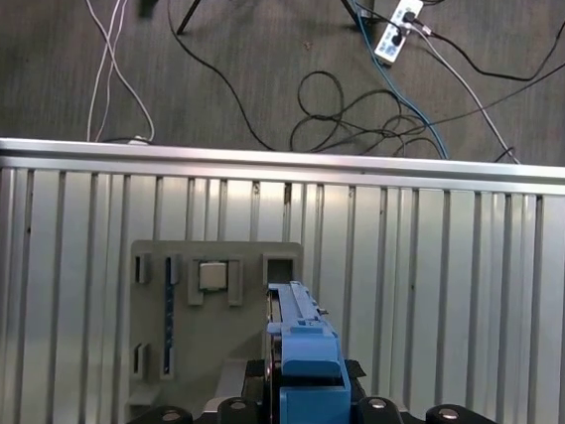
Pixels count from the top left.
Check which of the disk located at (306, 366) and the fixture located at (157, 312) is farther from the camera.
The fixture.

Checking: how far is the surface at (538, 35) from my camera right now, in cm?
141.3 cm.

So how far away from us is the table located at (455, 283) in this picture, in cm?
49.2 cm.

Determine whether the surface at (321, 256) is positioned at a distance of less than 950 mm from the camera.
Yes.

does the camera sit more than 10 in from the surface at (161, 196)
Yes.

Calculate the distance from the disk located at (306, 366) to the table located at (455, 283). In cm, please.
42.8 cm.

